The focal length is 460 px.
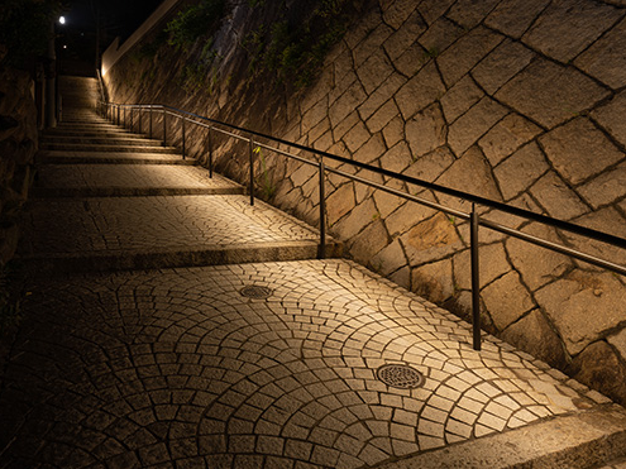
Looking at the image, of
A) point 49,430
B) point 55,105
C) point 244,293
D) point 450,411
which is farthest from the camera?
point 55,105

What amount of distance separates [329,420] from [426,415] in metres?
0.52

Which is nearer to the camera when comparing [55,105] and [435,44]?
[435,44]

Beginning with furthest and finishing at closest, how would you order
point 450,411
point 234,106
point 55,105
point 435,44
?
point 55,105
point 234,106
point 435,44
point 450,411

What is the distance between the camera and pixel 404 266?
4298mm

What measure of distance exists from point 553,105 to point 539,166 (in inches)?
18.6

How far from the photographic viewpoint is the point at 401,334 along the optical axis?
3.35m

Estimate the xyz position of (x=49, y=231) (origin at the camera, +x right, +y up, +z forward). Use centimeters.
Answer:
(-270, 3, 451)

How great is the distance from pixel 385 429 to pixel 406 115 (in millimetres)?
3284

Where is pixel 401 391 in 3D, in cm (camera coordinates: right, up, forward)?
(49, -88, 263)

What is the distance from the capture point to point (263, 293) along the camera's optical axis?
3869mm

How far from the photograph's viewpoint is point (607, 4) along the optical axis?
11.1 ft

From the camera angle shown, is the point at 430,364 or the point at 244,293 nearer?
the point at 430,364

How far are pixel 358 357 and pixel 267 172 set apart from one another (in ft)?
13.7

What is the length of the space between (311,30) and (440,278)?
4.31m

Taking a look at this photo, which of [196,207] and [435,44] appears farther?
[196,207]

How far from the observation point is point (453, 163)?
410 cm

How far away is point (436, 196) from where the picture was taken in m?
4.12

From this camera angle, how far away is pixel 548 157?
11.3 feet

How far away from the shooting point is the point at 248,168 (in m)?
7.25

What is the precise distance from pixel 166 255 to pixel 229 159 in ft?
13.1

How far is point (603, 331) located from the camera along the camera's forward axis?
288cm

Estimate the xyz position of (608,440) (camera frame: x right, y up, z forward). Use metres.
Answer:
(1.45, -1.01, 2.35)
